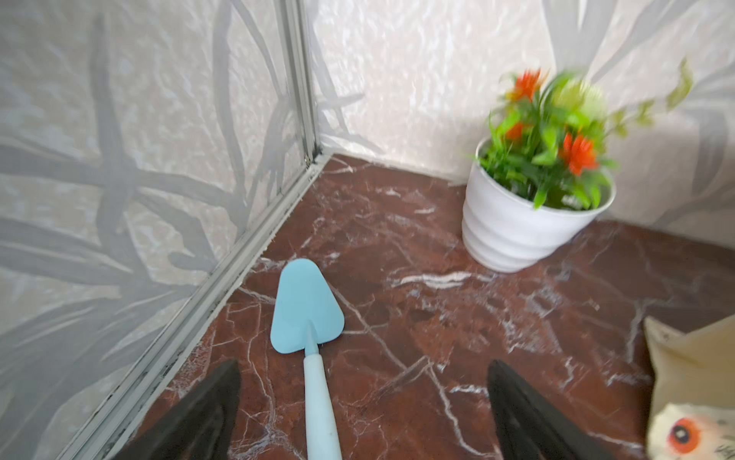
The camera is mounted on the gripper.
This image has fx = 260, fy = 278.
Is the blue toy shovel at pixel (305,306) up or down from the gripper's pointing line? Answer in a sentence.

You'd move down.

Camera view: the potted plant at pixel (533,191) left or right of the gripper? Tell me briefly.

Right!

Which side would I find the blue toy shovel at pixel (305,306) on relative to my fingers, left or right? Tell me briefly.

The blue toy shovel at pixel (305,306)? left.

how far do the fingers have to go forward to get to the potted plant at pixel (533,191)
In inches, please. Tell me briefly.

6.3 inches along the approach axis.

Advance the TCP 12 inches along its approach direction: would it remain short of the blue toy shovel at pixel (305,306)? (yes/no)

no

